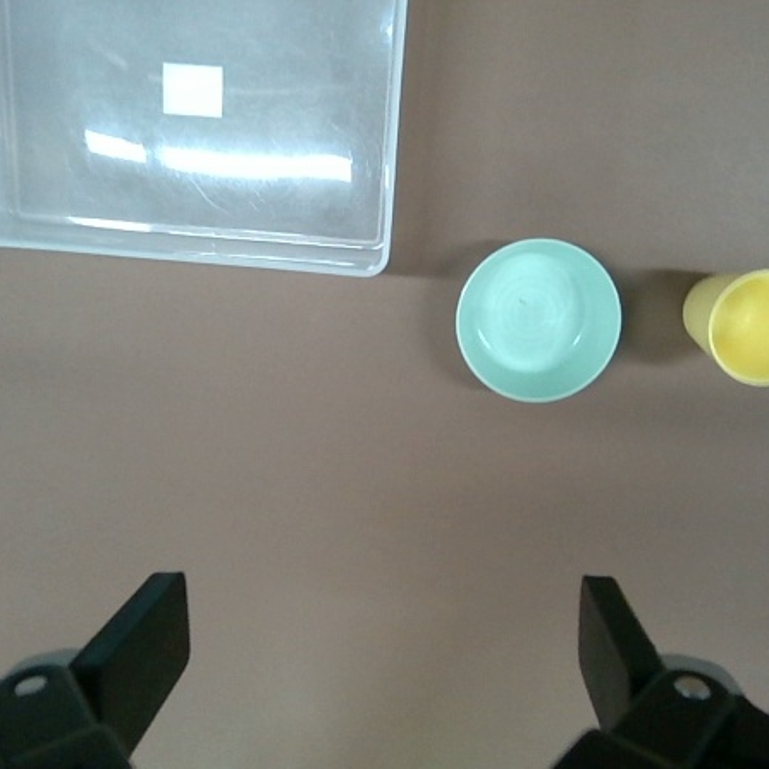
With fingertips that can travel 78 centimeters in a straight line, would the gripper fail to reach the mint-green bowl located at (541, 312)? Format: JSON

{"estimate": false}

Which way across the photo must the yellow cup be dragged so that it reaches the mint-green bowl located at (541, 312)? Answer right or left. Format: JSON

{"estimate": "left"}

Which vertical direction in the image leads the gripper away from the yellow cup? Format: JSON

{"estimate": "down"}

